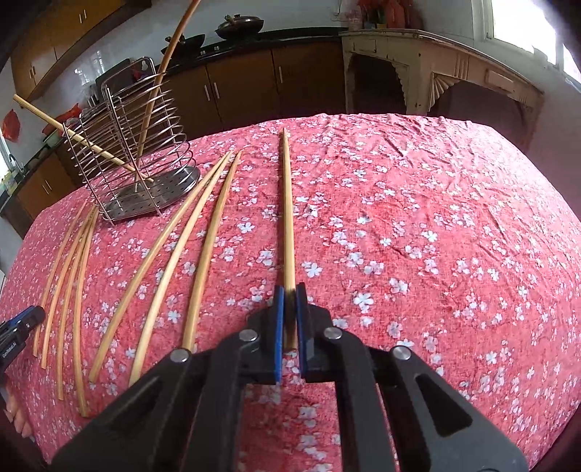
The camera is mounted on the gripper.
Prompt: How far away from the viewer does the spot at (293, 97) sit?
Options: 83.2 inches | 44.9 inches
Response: 44.9 inches

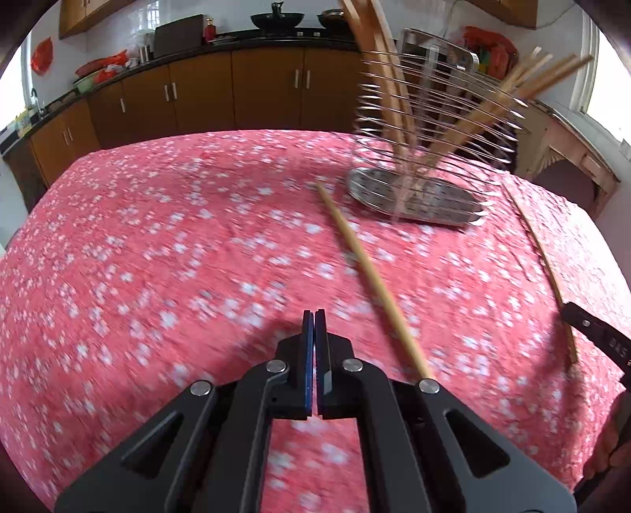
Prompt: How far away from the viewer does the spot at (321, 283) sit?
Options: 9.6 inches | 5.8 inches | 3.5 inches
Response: 5.8 inches

